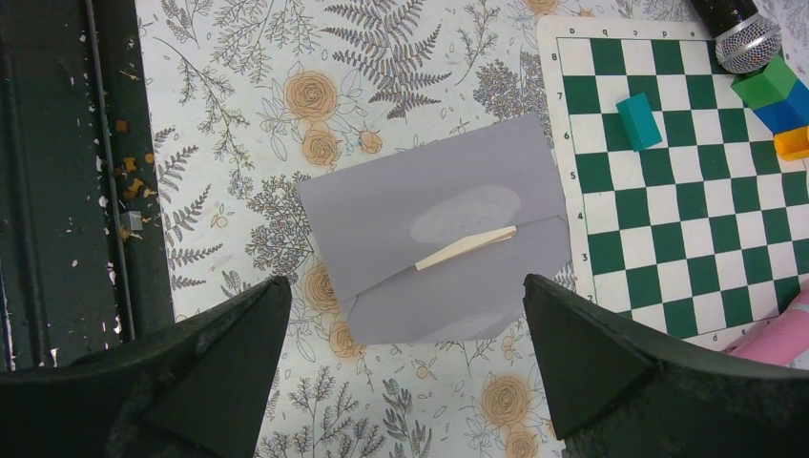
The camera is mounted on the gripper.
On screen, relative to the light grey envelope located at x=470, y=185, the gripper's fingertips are lower.
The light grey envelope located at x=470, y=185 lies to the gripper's right.
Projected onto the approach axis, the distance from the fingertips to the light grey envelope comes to 17.0 cm.
